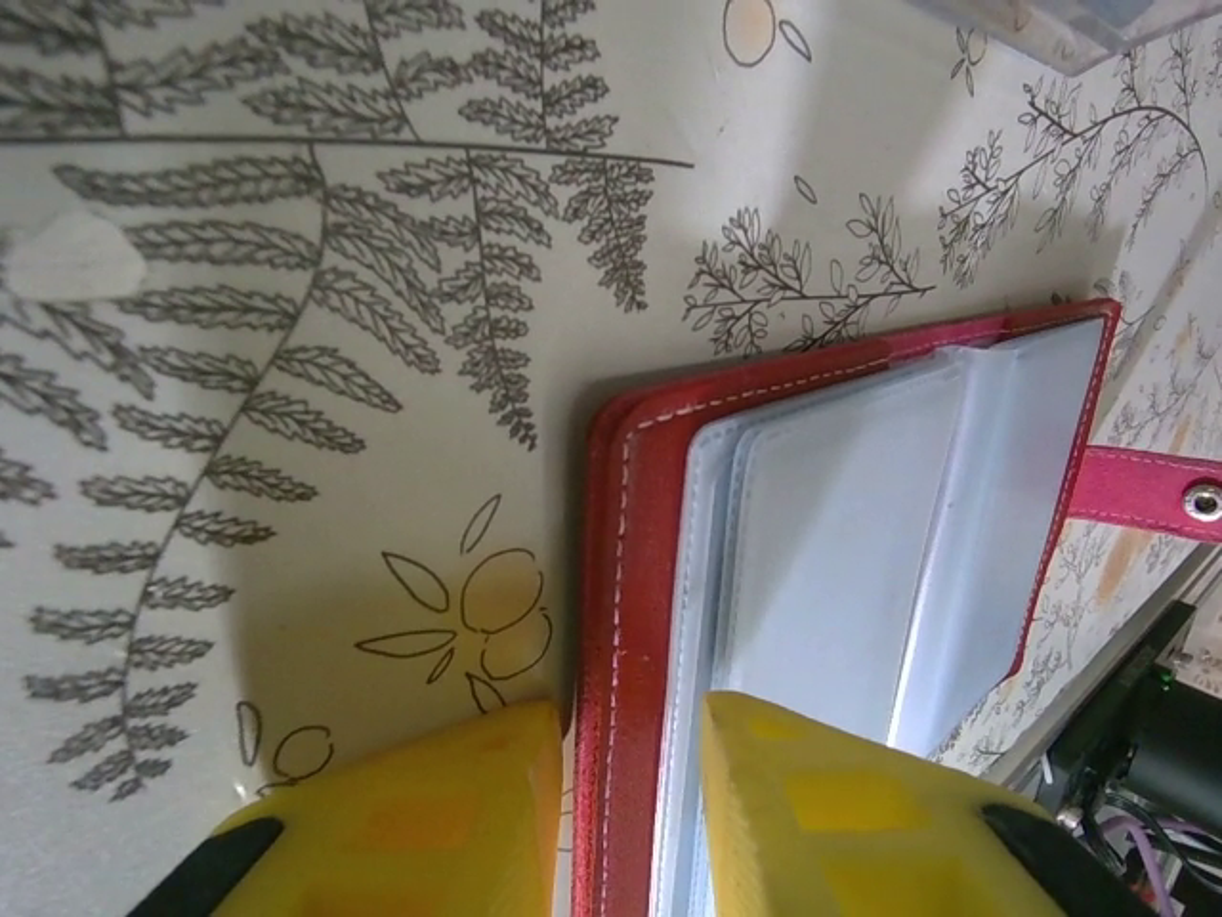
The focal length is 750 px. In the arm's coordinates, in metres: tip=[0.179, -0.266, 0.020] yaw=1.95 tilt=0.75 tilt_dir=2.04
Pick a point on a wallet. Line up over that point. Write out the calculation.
Wallet: at (631, 575)
Going straight down, the gripper lands at: (631, 732)
Error right in the image ~ -0.001 m
Error up in the image ~ 0.024 m
Image right, in the arm's axes = (cos(yaw), sin(yaw)) = (cos(1.95), sin(1.95)) = (-0.370, 0.929)
Image up, in the arm's axes = (-sin(yaw), cos(yaw)) = (-0.929, -0.370)
Move = error right * image right + error up * image up = -0.001 * (-0.370, 0.929) + 0.024 * (-0.929, -0.370) = (-0.022, -0.010) m
Target = tip + move = (0.179, -0.266) + (-0.022, -0.010) = (0.157, -0.276) m
Distance to move = sqrt((-0.022)**2 + (-0.010)**2) = 0.024 m
Lined up already (within 0.02 m)? 0.024 >= 0.02, so no
